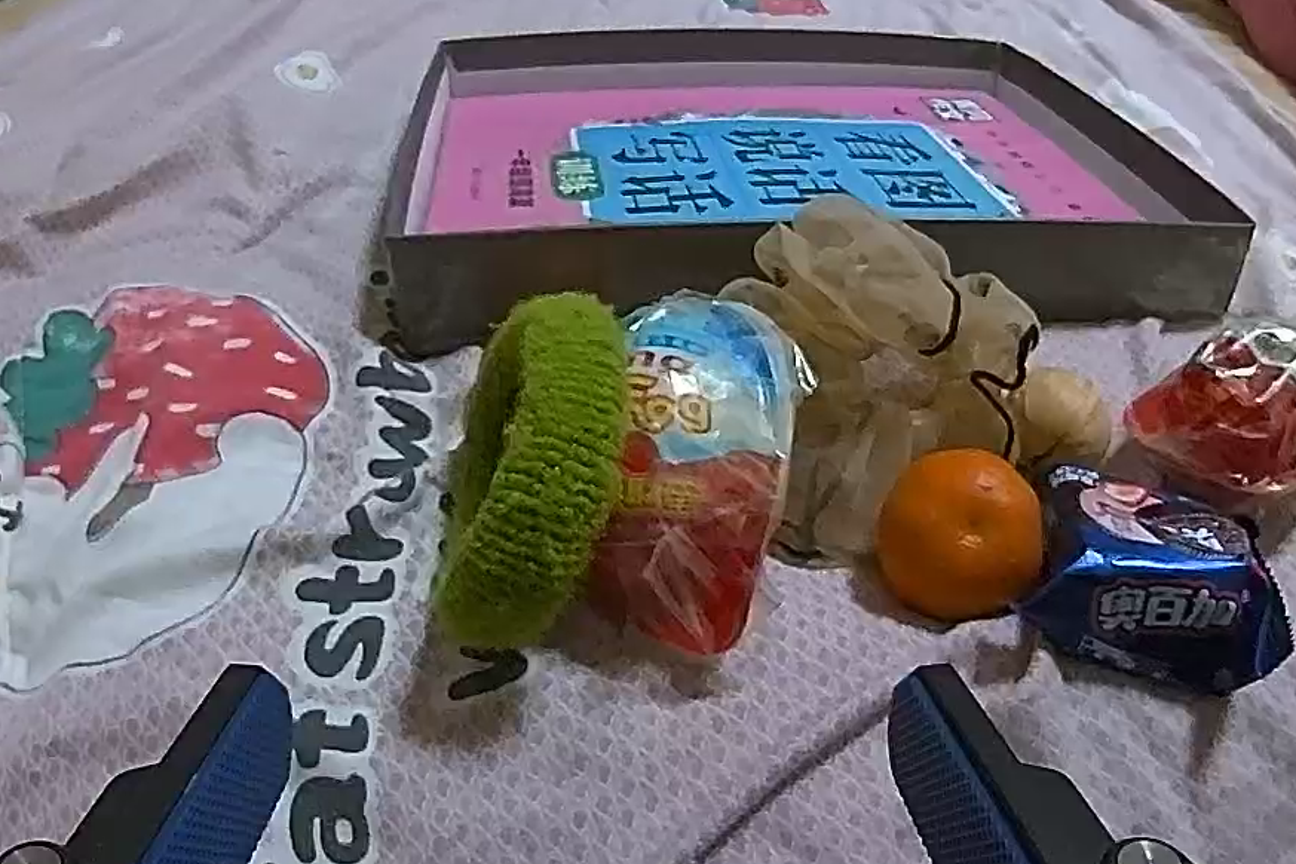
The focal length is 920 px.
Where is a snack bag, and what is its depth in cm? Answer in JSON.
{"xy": [702, 481], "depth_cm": 17.5}
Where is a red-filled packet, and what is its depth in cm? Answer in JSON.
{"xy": [1240, 410], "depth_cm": 19.7}
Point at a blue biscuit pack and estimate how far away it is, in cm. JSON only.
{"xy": [1157, 597], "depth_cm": 16.6}
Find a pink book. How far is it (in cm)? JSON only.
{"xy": [760, 161], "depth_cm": 36.2}
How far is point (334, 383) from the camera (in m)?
0.251
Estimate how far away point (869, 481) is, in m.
0.210
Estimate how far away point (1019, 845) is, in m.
0.077
